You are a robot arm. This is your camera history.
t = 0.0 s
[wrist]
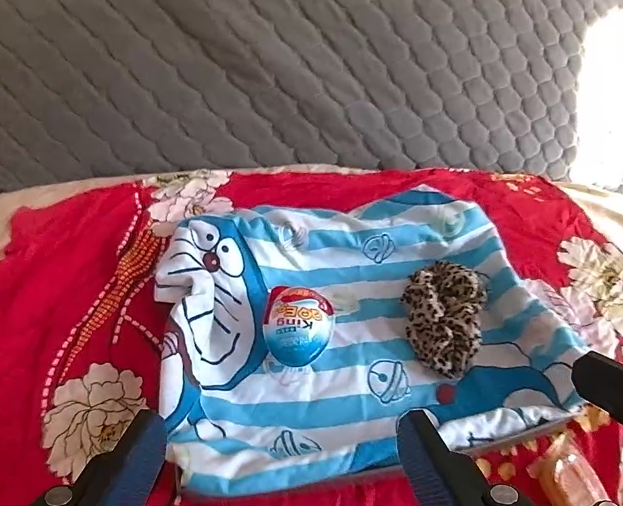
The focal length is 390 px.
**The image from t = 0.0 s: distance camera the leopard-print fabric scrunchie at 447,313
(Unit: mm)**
317 mm

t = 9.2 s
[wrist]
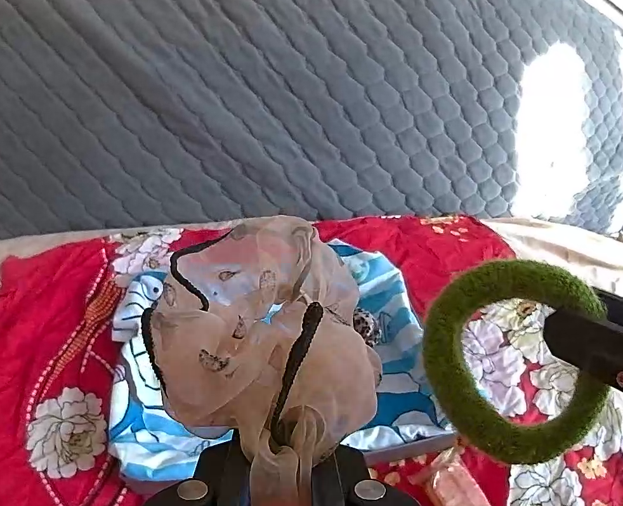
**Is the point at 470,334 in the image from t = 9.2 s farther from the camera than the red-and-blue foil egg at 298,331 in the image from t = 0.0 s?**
yep

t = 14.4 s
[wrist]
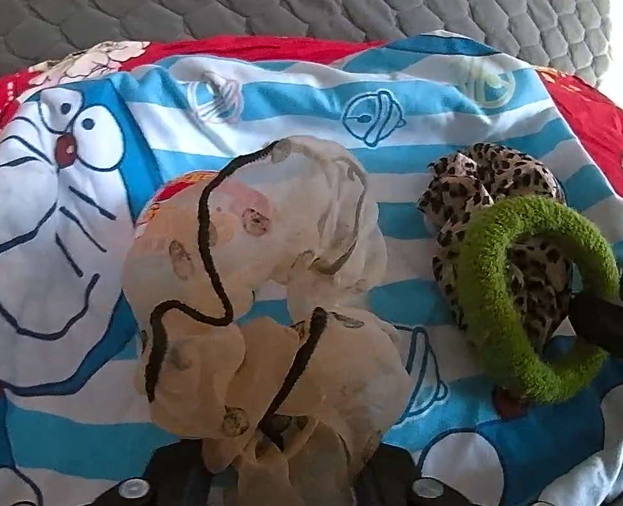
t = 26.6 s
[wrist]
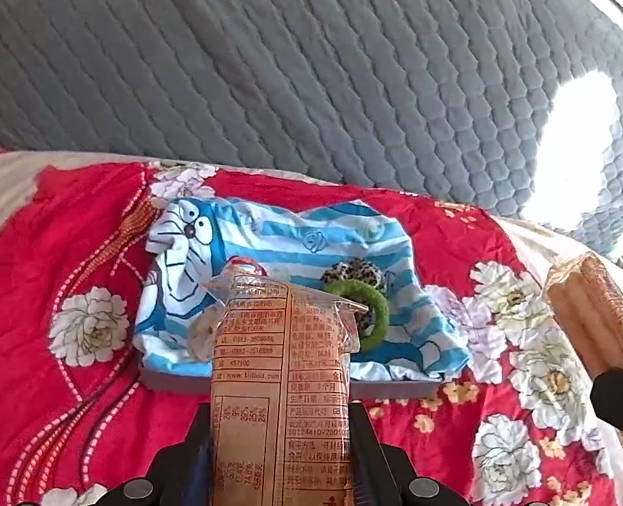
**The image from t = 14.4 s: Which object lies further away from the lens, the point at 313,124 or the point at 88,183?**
the point at 313,124

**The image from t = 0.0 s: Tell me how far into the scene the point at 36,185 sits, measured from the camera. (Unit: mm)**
492 mm

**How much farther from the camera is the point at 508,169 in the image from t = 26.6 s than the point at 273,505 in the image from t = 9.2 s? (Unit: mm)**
708 mm

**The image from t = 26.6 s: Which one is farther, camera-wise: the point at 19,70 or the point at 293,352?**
the point at 19,70

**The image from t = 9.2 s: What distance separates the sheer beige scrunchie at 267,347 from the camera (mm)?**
93 mm

